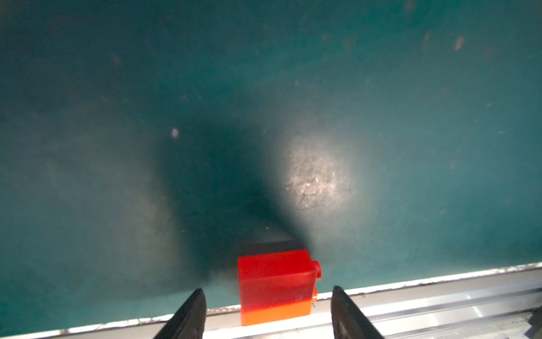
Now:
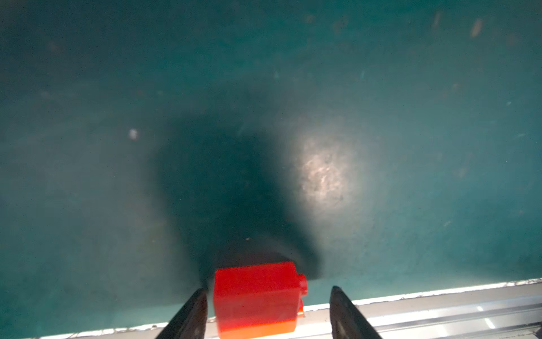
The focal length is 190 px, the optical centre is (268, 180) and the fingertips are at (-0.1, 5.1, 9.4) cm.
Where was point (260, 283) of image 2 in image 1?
[279, 267]
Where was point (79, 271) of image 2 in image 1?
[115, 260]
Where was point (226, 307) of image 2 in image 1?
[249, 289]
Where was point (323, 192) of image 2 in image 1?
[333, 184]
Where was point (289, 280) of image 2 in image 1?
[305, 265]
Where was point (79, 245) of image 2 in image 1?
[118, 235]
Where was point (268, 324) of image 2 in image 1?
[287, 305]
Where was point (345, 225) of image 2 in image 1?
[353, 214]
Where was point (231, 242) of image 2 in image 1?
[252, 230]
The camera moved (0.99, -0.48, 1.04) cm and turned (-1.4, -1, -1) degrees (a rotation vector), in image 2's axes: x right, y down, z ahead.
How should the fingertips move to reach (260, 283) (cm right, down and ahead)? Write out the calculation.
Same point in image 1: (279, 267)
Lens distortion: small
With the camera's turn undone = (279, 267) rotated by (1.4, 1, 1) degrees = (281, 262)
Disparity in x = 281 - 260 = 21 px
Pixels from centre = 281 - 268 = 13 px
Depth = (focal length · move right - pixels from centre · move ahead) / disparity = (190 · 0.99 - 13 · 1.04) / 21 = (188.1 - 13.52) / 21 = 174.58 / 21 = 8.3 cm
Right of the camera ≈ -0.3 cm
Down from the camera ≈ 4.2 cm
Offset = (right, down, depth) - fingertips = (-0.3, 4.2, 8.3) - (-0.1, 5.1, 9.4) = (-0.2, -0.9, -1.1) cm
Between the fingers? maybe
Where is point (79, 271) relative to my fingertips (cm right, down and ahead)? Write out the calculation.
Same point in image 1: (115, 260)
Lens distortion: small
With the camera's turn undone = (115, 260) rotated by (1.4, 1, 1) degrees = (121, 251)
Disparity in x = 121 - 79 = 42 px
Pixels from centre = 121 - 268 = -147 px
Depth = (focal length · move right - pixels from centre · move ahead) / disparity = (190 · 0.99 - (-147) · 1.04) / 42 = (188.1 - (-152.88)) / 42 = 340.98 / 42 = 8.1 cm
Right of the camera ≈ -8.1 cm
Down from the camera ≈ 3.6 cm
Offset = (right, down, depth) - fingertips = (-8.1, 3.6, 8.1) - (-0.1, 5.1, 9.4) = (-8.0, -1.5, -1.3) cm
Between the fingers? no
